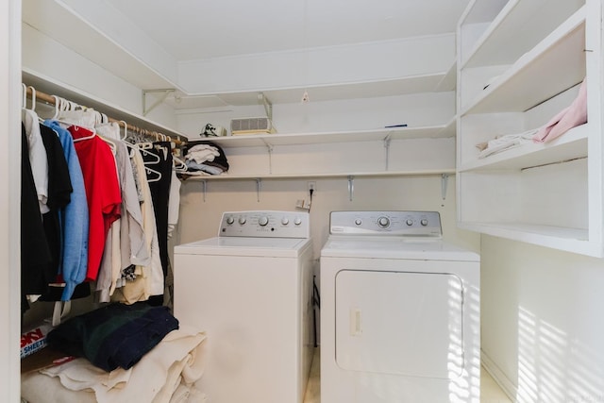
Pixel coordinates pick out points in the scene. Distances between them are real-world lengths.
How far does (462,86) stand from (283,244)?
1.45 meters

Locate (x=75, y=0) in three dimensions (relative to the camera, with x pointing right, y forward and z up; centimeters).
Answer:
(-125, 146, 111)

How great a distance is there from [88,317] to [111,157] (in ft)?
2.63

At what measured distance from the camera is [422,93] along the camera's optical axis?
2.05 metres

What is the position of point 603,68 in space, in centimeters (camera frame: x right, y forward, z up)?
(79, 69, 35)

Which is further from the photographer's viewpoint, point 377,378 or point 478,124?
point 478,124

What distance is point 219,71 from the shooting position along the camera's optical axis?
2266mm

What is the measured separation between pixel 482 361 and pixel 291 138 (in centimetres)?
207

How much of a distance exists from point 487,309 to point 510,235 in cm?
93

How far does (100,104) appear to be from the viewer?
1420 mm

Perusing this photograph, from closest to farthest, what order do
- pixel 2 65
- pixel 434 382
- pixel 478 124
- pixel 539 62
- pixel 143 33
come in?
pixel 2 65
pixel 539 62
pixel 434 382
pixel 478 124
pixel 143 33

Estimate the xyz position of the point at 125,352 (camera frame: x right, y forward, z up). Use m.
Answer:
(-0.77, 1.14, -0.65)

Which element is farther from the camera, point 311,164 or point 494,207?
point 311,164

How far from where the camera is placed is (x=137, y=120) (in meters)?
1.74

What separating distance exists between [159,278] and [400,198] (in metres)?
1.75

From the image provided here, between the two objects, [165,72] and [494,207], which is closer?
[494,207]

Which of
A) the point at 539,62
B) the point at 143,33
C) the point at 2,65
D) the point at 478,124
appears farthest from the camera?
the point at 143,33

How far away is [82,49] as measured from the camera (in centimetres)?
151

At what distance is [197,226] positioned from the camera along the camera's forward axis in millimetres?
2355

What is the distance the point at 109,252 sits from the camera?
1.23 meters

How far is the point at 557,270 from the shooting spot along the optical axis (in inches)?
47.2

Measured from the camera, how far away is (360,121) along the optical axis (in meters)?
2.14

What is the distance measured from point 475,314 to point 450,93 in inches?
63.5
